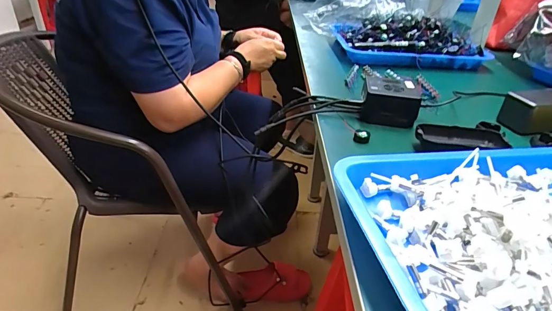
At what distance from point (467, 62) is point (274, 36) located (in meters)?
0.466

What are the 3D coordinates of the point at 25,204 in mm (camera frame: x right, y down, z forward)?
(-1010, 199, 1451)

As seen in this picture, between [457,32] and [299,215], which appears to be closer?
[457,32]

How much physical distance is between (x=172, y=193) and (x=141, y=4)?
0.395 metres

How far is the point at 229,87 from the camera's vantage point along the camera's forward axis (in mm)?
824

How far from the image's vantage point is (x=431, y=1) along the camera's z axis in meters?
1.149

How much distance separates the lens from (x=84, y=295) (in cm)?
109.7

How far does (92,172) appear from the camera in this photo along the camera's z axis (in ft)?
2.837

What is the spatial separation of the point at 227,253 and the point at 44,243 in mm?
778

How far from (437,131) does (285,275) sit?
2.491ft

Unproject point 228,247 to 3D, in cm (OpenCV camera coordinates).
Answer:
(-12.1, 23.7, 92.5)

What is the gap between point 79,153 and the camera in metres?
0.845

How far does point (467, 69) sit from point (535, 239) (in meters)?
0.626

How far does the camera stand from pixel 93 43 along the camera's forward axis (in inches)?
26.22

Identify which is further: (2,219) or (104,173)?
(2,219)

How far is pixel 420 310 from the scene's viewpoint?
23.2 cm

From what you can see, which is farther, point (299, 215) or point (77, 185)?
point (299, 215)

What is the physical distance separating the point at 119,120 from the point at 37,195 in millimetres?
953

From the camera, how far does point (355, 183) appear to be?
0.383m

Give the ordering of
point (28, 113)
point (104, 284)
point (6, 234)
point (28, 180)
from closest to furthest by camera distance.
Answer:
point (28, 113) → point (104, 284) → point (6, 234) → point (28, 180)

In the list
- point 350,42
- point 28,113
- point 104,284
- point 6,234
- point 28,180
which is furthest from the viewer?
point 28,180

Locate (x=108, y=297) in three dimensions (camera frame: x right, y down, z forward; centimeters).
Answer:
(-51.7, 43.7, 111.0)

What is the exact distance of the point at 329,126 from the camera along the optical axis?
0.527m
